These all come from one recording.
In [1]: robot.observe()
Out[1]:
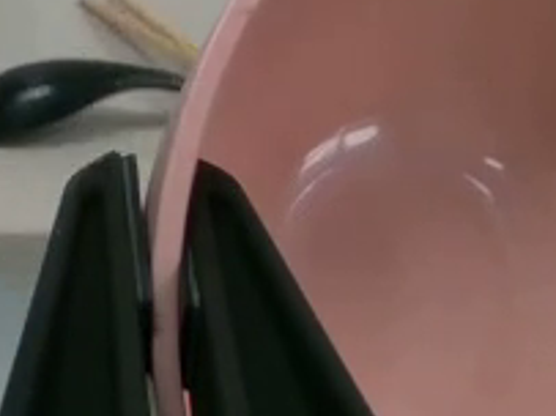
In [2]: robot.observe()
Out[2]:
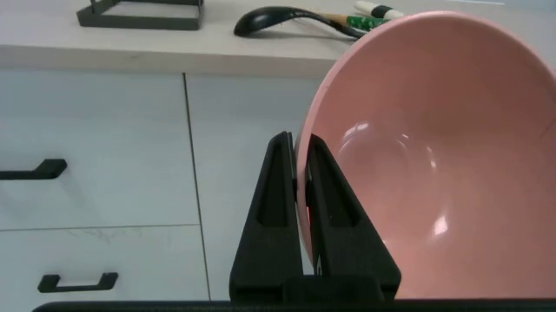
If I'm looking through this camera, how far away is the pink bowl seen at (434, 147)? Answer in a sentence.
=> That's 0.158 meters.
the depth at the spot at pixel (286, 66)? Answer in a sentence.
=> The camera is 0.239 meters from the spot at pixel (286, 66).
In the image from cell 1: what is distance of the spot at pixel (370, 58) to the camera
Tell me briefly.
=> Depth: 0.147 meters.
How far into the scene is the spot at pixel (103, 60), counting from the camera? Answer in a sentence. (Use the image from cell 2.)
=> The spot at pixel (103, 60) sits about 0.229 meters away.
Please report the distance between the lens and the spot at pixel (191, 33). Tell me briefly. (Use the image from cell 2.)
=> Somewhere near 0.268 meters.
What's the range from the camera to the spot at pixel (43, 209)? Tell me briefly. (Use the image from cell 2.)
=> Roughly 0.329 meters from the viewpoint.
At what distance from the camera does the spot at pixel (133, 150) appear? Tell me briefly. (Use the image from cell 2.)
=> About 0.293 meters from the camera.
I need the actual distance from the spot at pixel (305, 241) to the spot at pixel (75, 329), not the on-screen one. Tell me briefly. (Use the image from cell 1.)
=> About 0.075 meters.
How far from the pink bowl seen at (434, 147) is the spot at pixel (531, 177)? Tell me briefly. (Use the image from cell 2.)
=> Around 0.045 meters, point to point.
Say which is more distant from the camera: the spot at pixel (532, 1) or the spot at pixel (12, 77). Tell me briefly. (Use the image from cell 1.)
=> The spot at pixel (12, 77), I'd say.
